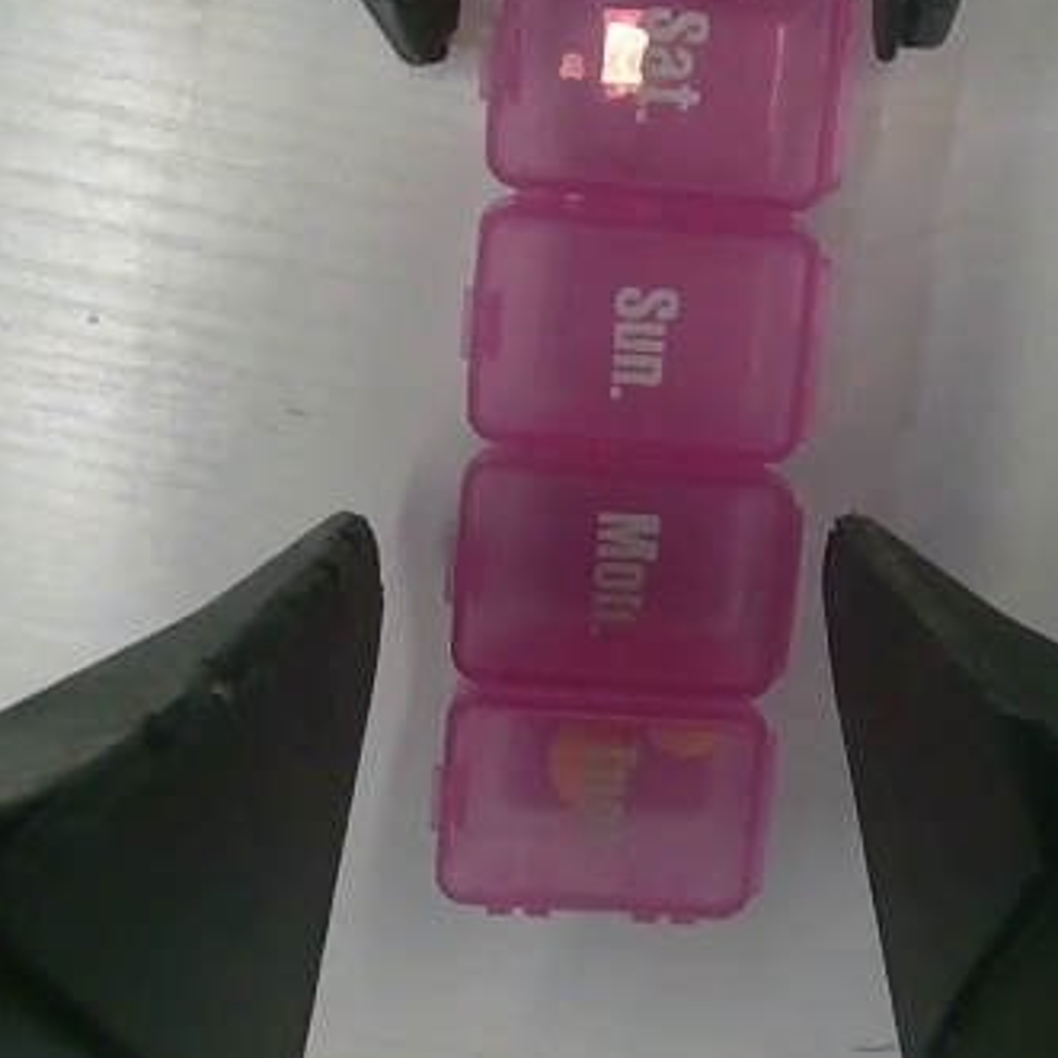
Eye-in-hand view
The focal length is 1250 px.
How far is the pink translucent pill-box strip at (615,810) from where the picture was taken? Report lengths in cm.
It's about 14.6 centimeters away.
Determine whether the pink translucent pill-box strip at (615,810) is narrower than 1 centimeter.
No
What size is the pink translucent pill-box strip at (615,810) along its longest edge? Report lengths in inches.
It comes to about 1.5 inches.
